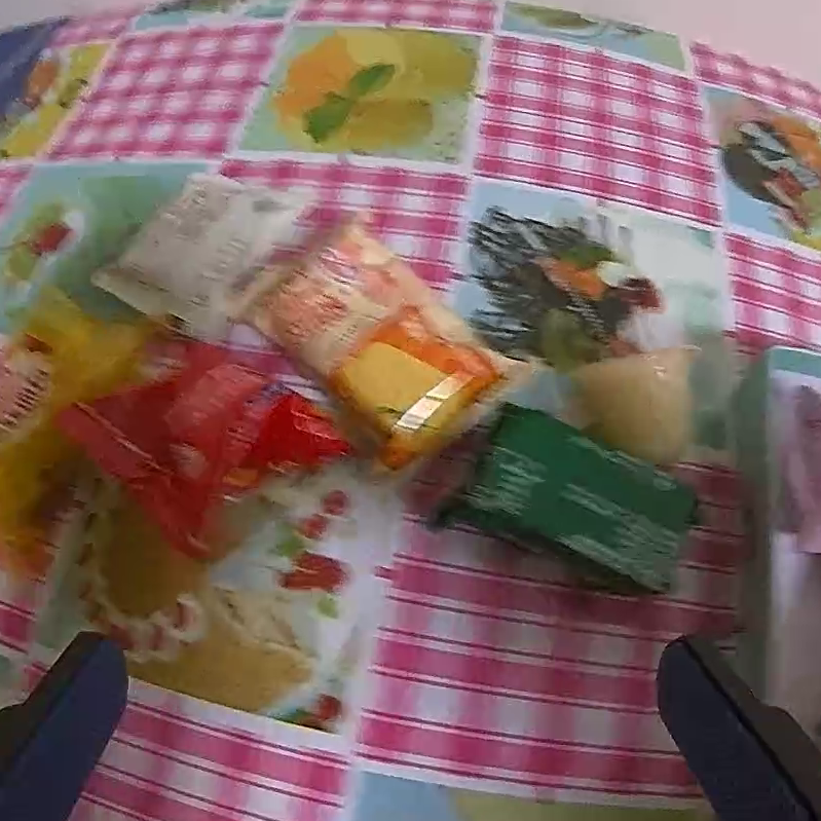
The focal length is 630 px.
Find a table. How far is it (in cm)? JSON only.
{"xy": [494, 678], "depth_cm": 18.8}
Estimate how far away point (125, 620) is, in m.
0.199
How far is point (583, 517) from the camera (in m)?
0.182
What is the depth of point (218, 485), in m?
0.168
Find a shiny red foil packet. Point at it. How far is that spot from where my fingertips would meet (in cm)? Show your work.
Where the fingertips would meet: at (386, 623), depth ≈ 13.1 cm
Shiny red foil packet: at (196, 442), depth ≈ 16.7 cm
Ahead = object depth - fingertip depth = 16.7 - 13.1 = 3.6 cm
Right of the fingertips ≈ -5.2 cm
Down from the fingertips ≈ -3.9 cm
Distance = √(ahead² + right² + down²) = √(3.6² + (-5.2)² + (-3.9)²) = 7.4 cm
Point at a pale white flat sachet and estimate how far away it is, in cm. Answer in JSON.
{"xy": [207, 247], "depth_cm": 23.5}
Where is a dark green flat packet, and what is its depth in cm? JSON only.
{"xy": [566, 498], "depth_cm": 18.5}
